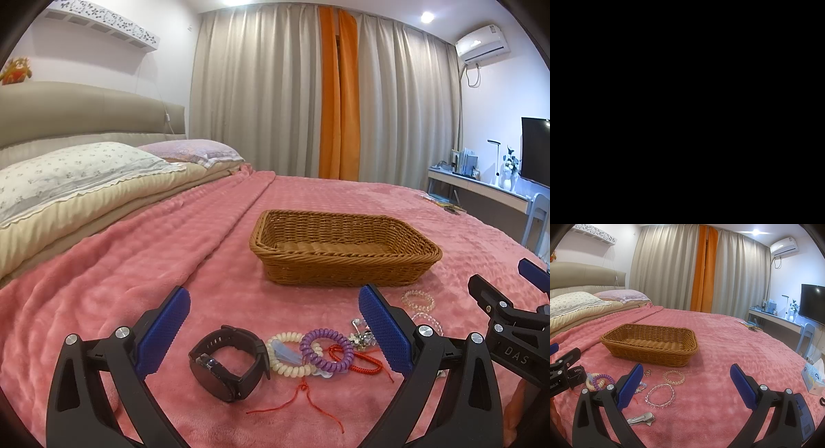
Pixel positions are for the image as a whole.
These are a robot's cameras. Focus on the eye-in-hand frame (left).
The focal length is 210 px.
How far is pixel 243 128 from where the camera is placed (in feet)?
6.414

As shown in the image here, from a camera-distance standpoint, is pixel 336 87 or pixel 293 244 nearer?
pixel 293 244

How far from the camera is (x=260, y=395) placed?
12.9cm

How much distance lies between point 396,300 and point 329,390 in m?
0.166

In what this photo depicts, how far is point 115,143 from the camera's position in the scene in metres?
0.468

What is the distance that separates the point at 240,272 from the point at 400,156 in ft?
7.349

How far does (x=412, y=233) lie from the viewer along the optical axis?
0.328 meters

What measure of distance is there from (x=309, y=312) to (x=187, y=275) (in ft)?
0.540

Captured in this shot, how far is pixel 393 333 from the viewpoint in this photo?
6.8 cm

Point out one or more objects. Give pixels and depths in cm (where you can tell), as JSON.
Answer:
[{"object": "red cord", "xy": [357, 360]}, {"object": "black watch", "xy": [228, 361], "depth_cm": 16.0}, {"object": "white coil band", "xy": [289, 355]}, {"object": "purple coil band", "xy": [325, 348]}, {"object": "wicker basket", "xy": [344, 251]}]

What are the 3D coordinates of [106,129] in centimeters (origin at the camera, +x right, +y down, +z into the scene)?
(-86.4, -50.4, 73.7)

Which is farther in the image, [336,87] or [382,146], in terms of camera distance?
[382,146]

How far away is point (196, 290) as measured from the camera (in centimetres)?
25.6

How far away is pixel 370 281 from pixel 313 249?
0.128m

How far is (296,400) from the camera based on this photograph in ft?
0.414

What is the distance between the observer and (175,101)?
1585 mm

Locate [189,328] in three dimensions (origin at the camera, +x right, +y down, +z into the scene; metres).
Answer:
(-0.090, 0.106, 0.193)

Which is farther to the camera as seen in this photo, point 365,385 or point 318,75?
point 318,75
